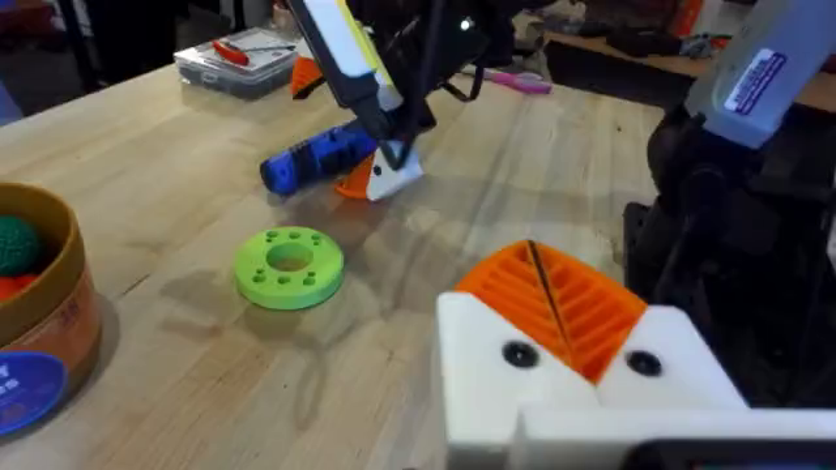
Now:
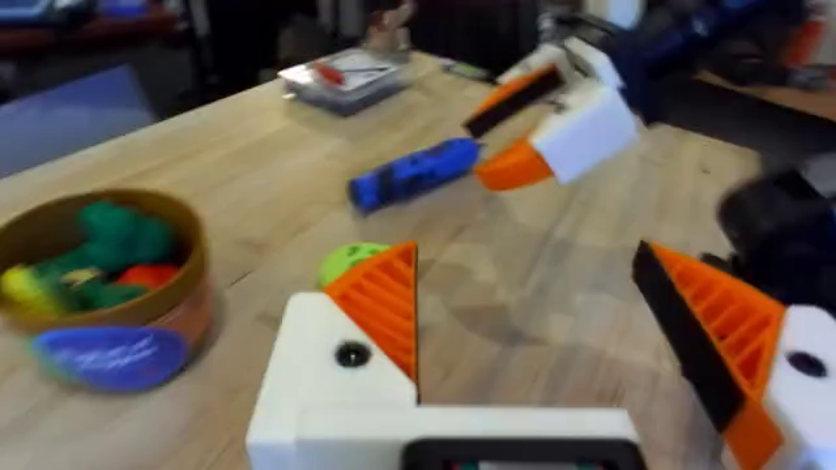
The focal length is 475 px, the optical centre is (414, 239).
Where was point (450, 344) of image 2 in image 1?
[391, 327]
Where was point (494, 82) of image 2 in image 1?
hidden
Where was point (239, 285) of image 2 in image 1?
[136, 291]
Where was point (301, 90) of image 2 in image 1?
[200, 72]
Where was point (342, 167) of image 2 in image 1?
[253, 151]
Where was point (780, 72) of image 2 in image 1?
[672, 42]
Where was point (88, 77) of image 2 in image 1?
out of view
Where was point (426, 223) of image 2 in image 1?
[352, 203]
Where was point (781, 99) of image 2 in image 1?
[673, 67]
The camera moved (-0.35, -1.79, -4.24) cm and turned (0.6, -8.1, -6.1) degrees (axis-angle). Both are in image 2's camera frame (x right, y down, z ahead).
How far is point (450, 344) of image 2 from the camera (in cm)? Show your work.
Same point in image 1: (391, 327)
Lens distortion: small
Without the rotation = (391, 327) rotated by (-0.6, 8.1, 6.1) degrees = (449, 333)
Shift in y = 333 − 344 = -11 px
Pixels from centre = 333 − 239 = 94 px
Depth = (focal length × move down − pixels from centre × move ahead) ÷ shift = (475 × (-1.79) − 94 × (-4.24)) ÷ (-11) = (-850.25 − (-398.56)) ÷ (-11) = -451.69 ÷ (-11) = 41.1 cm
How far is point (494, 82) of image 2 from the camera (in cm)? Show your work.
Same point in image 1: hidden, so can't triangulate
Depth by eye ≈ 93.9 cm
